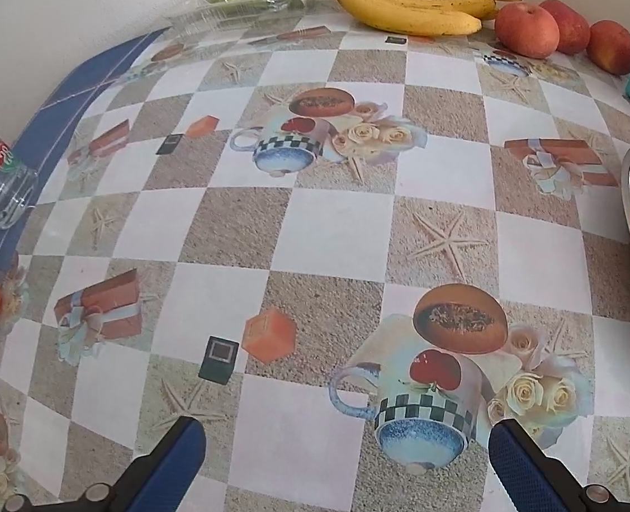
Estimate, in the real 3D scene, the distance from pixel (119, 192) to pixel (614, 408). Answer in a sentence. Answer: That's roughly 394mm.
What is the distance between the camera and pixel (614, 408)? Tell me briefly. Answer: 126mm from the camera.
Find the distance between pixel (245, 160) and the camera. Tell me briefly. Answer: Close to 247mm.
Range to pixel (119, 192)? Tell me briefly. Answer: Roughly 262mm from the viewpoint.
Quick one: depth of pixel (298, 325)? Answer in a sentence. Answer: It's about 181mm away.
